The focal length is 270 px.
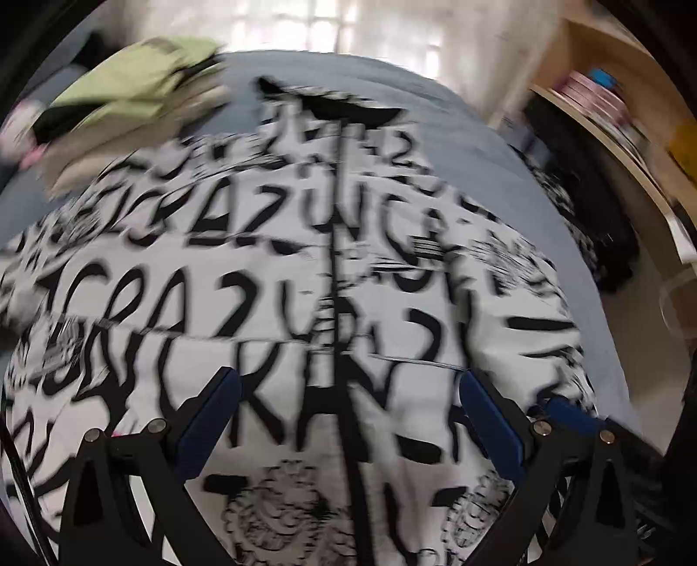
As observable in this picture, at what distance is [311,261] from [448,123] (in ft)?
1.814

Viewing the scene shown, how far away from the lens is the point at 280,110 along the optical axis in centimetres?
33.4

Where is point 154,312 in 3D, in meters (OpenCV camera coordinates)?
(-0.158, 0.014, 0.181)

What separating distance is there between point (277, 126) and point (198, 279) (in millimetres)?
257

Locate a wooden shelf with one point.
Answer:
(627, 59)

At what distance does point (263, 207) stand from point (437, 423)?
0.861 feet

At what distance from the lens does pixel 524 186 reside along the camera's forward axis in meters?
0.462

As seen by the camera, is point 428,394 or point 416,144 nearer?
point 428,394

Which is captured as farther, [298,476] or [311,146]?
[311,146]

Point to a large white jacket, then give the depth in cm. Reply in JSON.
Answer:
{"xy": [270, 279], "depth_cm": 22.6}

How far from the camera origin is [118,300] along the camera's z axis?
0.175 meters

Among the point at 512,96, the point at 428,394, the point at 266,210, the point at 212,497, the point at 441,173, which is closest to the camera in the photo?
the point at 212,497

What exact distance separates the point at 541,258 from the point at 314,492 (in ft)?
1.357

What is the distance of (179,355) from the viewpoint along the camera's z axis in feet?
0.556

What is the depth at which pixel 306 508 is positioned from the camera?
0.123m

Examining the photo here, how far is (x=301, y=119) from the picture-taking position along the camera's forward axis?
0.337m

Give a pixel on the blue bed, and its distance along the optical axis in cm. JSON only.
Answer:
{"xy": [501, 144], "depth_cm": 57.2}

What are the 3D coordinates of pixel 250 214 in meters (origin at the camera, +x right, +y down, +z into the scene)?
(-0.100, -0.084, 0.258)

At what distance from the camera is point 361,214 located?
0.296 meters

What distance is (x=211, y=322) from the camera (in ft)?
0.626
